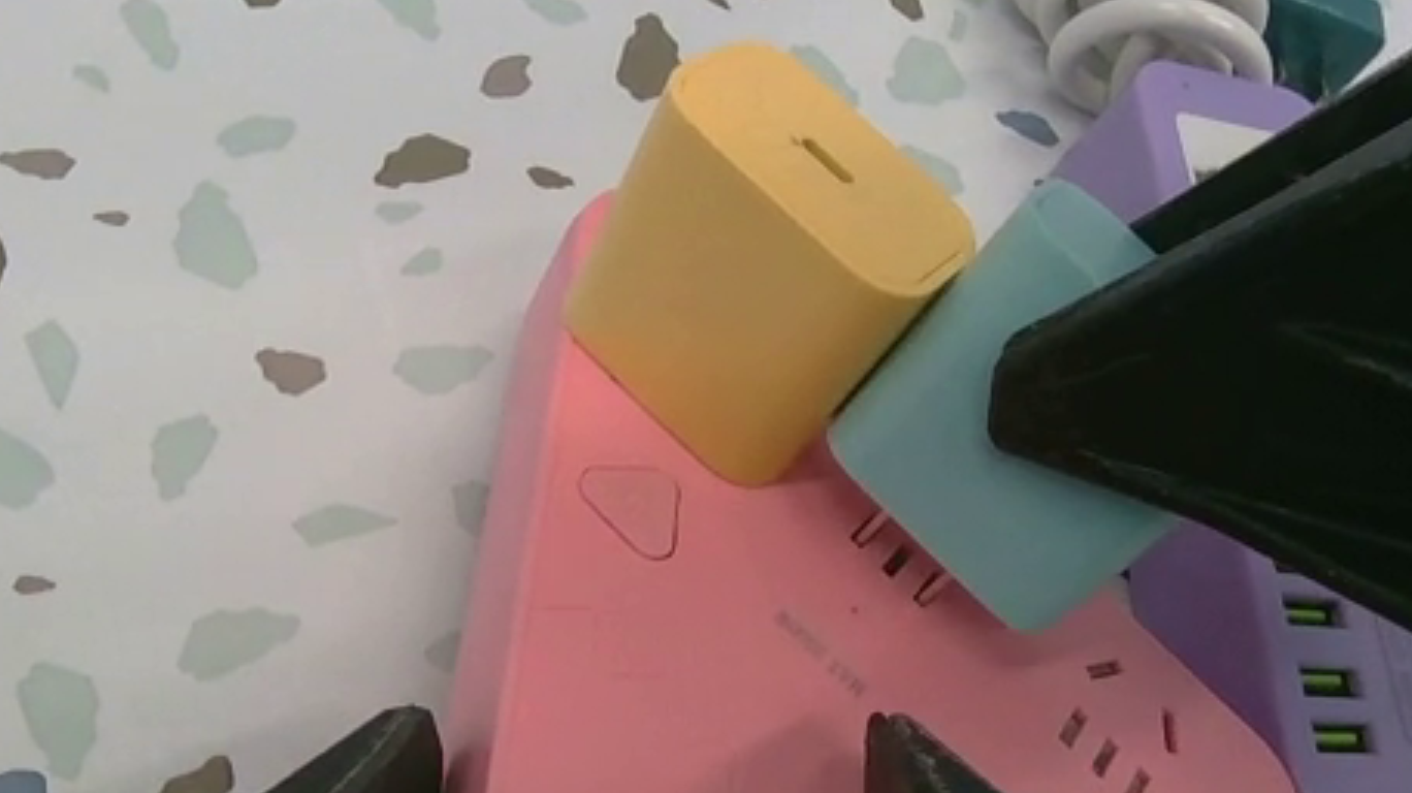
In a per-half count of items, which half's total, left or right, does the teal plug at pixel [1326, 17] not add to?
left
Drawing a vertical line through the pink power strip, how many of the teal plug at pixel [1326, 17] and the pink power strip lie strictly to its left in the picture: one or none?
none
